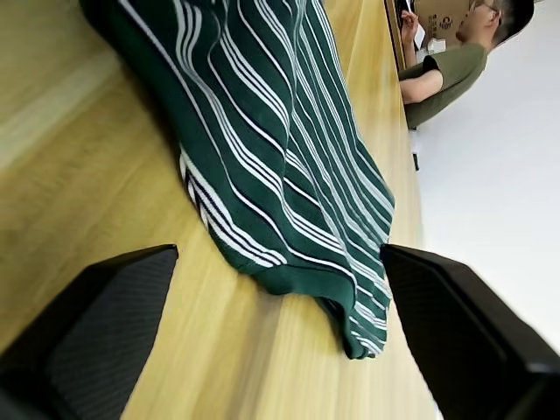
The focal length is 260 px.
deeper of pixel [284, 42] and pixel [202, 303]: pixel [284, 42]
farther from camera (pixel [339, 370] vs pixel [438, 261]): pixel [339, 370]
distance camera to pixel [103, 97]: 9.1 cm
